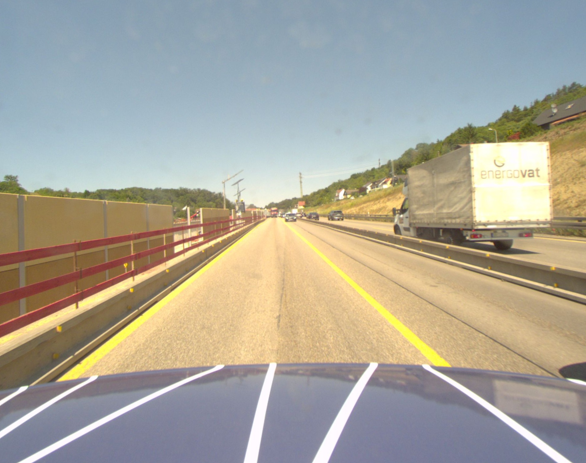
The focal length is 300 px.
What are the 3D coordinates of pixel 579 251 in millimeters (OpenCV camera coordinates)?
(2230, 153, 2516)

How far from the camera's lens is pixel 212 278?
7750mm

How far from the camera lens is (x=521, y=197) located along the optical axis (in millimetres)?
8178

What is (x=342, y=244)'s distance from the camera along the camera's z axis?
14.7 metres

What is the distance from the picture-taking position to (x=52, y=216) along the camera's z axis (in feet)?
35.8

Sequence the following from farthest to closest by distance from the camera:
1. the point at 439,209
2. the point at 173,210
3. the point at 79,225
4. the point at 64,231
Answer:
the point at 173,210 > the point at 79,225 > the point at 64,231 > the point at 439,209

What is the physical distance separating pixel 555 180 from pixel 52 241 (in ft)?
54.1

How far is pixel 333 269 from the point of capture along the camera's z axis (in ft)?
28.4

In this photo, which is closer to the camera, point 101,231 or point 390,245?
point 390,245

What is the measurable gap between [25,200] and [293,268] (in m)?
9.64

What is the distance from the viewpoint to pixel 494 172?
8109 millimetres

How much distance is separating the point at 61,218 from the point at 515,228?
15.5m

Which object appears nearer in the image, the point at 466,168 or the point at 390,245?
the point at 466,168

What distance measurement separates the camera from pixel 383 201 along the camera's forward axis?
183ft

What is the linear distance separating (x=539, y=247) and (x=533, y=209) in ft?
21.7

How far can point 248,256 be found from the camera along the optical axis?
37.5 feet

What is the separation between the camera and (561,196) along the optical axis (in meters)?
8.25

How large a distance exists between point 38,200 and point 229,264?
7614mm

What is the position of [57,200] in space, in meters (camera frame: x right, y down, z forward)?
(-9.47, -1.23, 11.24)

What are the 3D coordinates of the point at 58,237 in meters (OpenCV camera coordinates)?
(-9.37, 0.24, 11.27)

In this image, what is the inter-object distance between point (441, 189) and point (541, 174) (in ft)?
9.10

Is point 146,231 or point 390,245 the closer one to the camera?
point 390,245

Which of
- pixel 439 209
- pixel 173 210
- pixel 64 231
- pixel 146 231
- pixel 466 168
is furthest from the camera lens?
pixel 173 210
